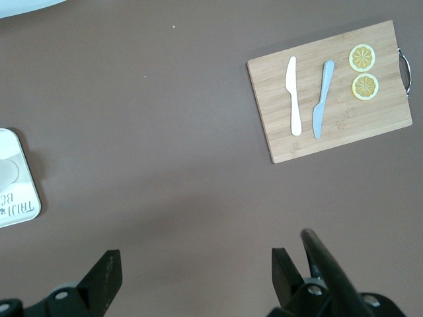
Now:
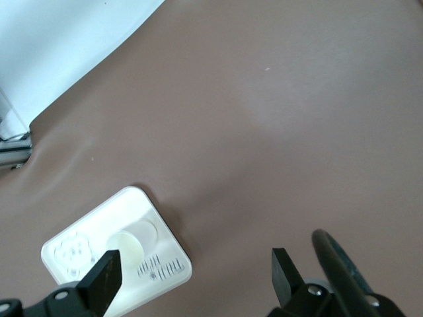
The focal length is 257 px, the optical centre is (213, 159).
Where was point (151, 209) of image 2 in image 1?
[19, 153]
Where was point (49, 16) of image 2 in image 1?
out of view
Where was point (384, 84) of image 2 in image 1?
[215, 116]
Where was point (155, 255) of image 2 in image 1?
[11, 194]
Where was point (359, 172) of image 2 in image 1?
[185, 171]
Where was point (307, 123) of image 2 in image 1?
[161, 125]
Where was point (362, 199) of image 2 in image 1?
[182, 190]
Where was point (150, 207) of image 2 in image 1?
[19, 151]
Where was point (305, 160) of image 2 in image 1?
[152, 151]
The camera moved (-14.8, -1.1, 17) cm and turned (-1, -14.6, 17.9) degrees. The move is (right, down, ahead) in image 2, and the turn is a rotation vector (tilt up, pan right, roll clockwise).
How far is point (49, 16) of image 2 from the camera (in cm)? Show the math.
Same point in image 1: out of view, so can't triangulate
Depth ≈ 48.9 cm
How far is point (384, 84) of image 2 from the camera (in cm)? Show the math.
Same point in image 1: (215, 116)
Lens distortion: small
With the camera's turn undone = (215, 116) rotated by (1, 14.6, -17.9) degrees = (266, 101)
Parallax in x = 266 - 384 = -118 px
Pixels from centre = 266 - 213 = 53 px
Depth = (focal length × move right - pixels from centre × move ahead) / parallax = (257 × (-14.8) - 53 × 17) / (-118) = (-3803.6 - 901) / (-118) = -4704.6 / (-118) = 39.9 cm
